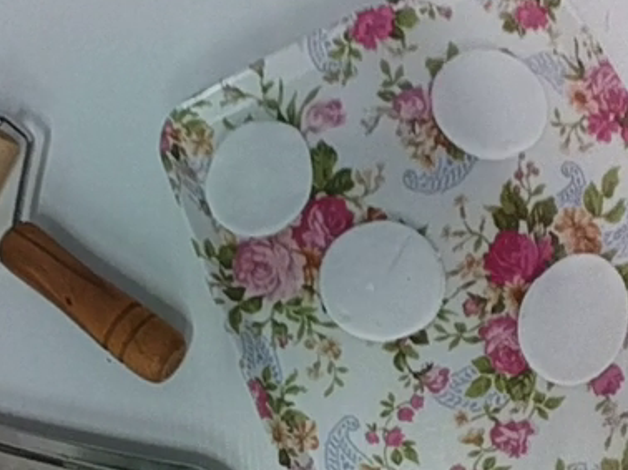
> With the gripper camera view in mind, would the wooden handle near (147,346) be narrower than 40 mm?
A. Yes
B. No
A
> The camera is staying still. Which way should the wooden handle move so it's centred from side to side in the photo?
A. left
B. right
B
